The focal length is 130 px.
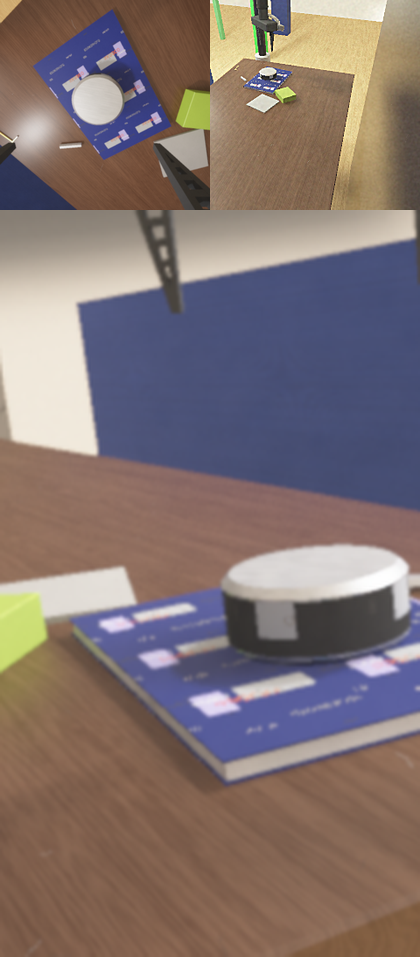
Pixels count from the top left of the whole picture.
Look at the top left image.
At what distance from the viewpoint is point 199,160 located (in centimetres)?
29.7

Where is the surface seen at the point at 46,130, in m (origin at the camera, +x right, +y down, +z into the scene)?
(-0.122, 0.053, 0.276)

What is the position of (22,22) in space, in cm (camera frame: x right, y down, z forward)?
(-13.2, -13.3, 21.3)

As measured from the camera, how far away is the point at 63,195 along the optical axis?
1.096 feet

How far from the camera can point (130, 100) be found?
0.246 meters

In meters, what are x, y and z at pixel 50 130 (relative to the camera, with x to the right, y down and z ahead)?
(-0.115, 0.053, 0.276)

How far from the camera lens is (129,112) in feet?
0.833

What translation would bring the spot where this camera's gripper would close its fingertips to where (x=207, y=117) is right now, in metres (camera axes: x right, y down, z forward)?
(0.198, -0.008, 0.142)

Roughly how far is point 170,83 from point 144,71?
54mm

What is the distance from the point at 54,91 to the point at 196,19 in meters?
0.264

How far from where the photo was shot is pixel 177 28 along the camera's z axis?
21.7 cm

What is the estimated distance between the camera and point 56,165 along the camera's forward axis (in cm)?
30.5

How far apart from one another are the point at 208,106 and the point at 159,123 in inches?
3.34

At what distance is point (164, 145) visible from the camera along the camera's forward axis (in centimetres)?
28.4

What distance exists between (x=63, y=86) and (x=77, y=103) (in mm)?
50

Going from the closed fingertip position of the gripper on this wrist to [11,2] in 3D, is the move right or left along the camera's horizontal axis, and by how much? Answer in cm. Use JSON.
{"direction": "left", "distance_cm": 59.3}

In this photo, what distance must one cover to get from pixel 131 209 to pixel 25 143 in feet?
1.042

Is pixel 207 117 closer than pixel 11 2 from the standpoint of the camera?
Yes

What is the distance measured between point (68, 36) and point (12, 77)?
0.126m

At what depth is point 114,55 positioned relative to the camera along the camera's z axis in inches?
8.70

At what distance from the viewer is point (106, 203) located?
0.344 metres
